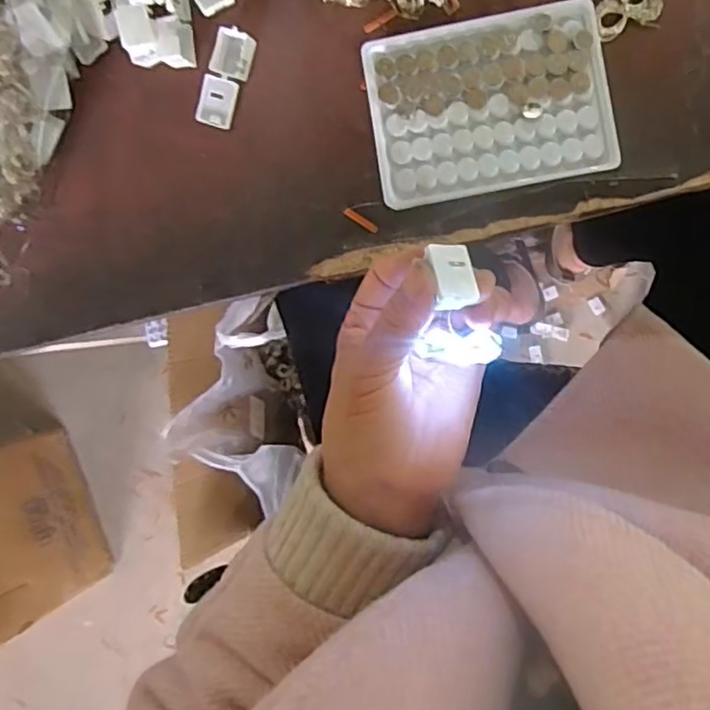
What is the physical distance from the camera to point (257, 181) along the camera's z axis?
38.1cm

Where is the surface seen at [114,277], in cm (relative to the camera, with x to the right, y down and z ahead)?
(-13.6, -5.1, 40.9)

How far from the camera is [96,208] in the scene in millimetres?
406

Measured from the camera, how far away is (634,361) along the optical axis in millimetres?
396

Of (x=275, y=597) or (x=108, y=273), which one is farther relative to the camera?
(x=108, y=273)

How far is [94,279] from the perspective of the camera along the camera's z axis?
0.41 m

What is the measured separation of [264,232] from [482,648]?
9.68 inches

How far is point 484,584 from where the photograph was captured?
0.910 ft

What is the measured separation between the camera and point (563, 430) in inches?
15.69

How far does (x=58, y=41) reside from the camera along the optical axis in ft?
1.19

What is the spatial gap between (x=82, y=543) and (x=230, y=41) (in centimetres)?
103.0

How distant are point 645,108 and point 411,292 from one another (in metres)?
0.18

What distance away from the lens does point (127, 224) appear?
1.325ft

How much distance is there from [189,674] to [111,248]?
0.23m

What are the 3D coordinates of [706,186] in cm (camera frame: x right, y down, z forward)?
(19.2, -9.2, 30.9)

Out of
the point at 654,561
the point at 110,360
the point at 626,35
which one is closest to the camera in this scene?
the point at 654,561

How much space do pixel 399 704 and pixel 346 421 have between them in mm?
107

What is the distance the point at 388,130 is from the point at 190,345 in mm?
621

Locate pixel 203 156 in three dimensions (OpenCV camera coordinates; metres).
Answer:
(-0.086, -0.120, 0.388)

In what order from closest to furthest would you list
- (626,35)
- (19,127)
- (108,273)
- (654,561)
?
1. (654,561)
2. (626,35)
3. (19,127)
4. (108,273)

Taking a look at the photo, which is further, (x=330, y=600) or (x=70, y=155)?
(x=70, y=155)

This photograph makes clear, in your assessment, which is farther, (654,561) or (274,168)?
(274,168)

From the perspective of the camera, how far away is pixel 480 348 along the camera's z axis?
28.4 centimetres
